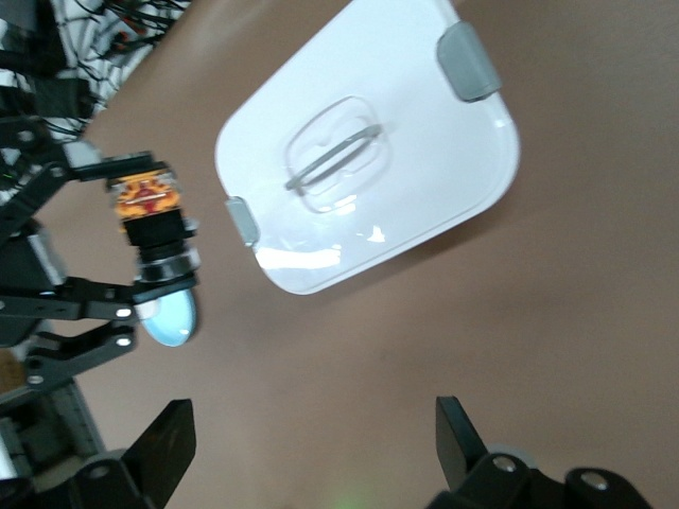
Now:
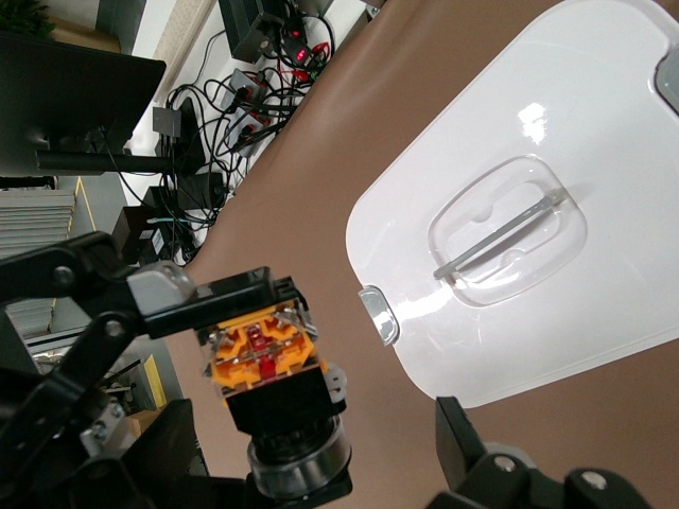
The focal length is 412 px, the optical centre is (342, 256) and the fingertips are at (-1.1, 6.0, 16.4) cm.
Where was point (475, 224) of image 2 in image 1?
[319, 148]
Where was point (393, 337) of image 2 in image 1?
[254, 240]
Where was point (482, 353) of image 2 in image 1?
[318, 250]
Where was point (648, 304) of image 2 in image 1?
[423, 212]
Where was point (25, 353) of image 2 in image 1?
out of view
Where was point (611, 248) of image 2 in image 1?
[405, 171]
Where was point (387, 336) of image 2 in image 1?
[250, 240]
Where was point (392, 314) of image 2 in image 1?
[253, 220]
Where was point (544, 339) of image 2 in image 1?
[360, 238]
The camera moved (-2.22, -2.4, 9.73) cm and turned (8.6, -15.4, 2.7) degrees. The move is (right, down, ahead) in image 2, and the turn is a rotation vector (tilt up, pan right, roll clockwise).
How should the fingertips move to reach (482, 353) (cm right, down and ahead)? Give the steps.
Same point in image 1: (318, 250)
Lens distortion: small
Without the rotation = (318, 250) rotated by (-8.6, 15.4, -2.7) degrees = (432, 312)
Disparity in x = 432 - 482 = -50 px
Pixels from centre = 432 - 342 = 90 px
Depth = (focal length · move right - pixels from centre · move ahead) / disparity = (412 · (-2.22) - 90 · 9.73) / (-50) = (-914.64 - 875.7) / (-50) = -1790.34 / (-50) = 35.8 cm
Right of the camera ≈ 12.3 cm
Down from the camera ≈ 8.5 cm
From the fingertips = (right, down, depth) - fingertips = (12.3, 8.5, 35.8) - (-1.1, 6.0, 16.4) = (13.4, 2.5, 19.4) cm
Between the fingers? no
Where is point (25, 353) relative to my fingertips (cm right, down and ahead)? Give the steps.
Same point in image 1: out of view, so can't triangulate
Depth ≈ 20.4 cm
Right of the camera ≈ -15.9 cm
Down from the camera ≈ 4.9 cm
From the fingertips = (right, down, depth) - fingertips = (-15.9, 4.9, 20.4) - (-1.1, 6.0, 16.4) = (-14.8, -1.1, 4.0) cm
Between the fingers? no
